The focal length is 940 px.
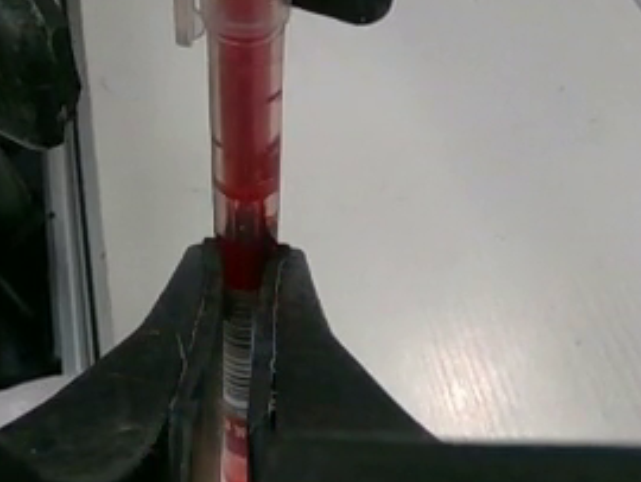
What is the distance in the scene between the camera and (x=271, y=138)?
0.13 m

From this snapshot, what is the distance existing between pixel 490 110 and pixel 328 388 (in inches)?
17.13

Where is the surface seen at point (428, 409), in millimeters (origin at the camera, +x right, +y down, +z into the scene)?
(47, 74, 424)

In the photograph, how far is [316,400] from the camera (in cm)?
8.7

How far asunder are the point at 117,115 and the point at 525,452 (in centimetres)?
54.5

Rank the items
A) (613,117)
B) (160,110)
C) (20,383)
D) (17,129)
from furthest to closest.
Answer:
(160,110)
(613,117)
(20,383)
(17,129)

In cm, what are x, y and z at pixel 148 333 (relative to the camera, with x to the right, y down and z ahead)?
(-1.9, 1.0, 10.5)

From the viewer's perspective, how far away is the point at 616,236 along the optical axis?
454mm

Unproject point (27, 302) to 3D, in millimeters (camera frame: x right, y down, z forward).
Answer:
(-152, 32, 482)

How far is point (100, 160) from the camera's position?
1.771 ft

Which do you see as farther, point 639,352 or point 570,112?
point 570,112

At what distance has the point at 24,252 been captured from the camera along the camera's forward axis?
496 mm

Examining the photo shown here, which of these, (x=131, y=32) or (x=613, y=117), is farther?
(x=131, y=32)

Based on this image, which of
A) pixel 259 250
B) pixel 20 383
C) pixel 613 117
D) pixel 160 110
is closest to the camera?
pixel 259 250

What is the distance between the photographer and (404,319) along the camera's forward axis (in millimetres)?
450

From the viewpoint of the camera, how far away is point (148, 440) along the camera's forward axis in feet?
0.25

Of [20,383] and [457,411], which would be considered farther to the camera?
[20,383]

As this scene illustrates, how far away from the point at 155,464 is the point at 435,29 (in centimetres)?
50.6

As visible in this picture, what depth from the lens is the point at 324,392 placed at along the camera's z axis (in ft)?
0.29

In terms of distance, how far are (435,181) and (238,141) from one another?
14.60 inches

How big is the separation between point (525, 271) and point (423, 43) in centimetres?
16.3

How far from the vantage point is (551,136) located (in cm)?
49.1

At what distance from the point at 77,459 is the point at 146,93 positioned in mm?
511
